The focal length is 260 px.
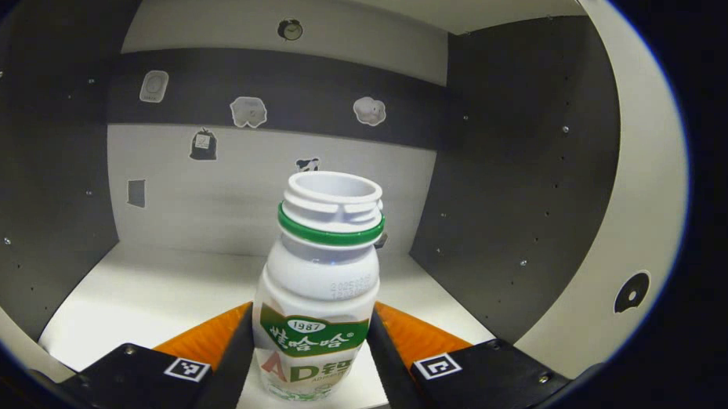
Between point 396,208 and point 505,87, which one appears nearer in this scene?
point 505,87

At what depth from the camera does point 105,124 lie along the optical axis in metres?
0.177

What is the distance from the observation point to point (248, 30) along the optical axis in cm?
21.1

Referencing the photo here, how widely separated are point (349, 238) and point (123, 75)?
362mm

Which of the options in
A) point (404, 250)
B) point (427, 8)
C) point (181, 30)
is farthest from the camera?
point (404, 250)

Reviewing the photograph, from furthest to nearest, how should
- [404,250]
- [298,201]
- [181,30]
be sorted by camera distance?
[404,250], [181,30], [298,201]

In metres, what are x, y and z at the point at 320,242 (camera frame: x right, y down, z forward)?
(-0.013, 0.014, 0.077)

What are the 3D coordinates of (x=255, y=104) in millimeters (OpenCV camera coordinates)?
(-125, -136, 257)

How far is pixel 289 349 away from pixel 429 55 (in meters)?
0.419

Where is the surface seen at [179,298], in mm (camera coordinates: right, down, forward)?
(-201, 132, 211)

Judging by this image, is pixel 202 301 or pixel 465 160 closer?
pixel 202 301

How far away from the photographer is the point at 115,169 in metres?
0.210

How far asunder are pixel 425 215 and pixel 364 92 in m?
0.241

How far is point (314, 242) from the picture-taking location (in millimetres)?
78

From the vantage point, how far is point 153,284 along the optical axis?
0.695 feet

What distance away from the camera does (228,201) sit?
0.298 m

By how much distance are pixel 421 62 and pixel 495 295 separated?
37.0 centimetres

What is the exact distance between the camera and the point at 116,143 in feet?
0.648

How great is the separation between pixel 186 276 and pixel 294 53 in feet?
1.161

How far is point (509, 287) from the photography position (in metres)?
0.241

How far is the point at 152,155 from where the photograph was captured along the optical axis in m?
0.229

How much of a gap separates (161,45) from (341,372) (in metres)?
0.412

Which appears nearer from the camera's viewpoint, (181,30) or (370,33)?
(181,30)
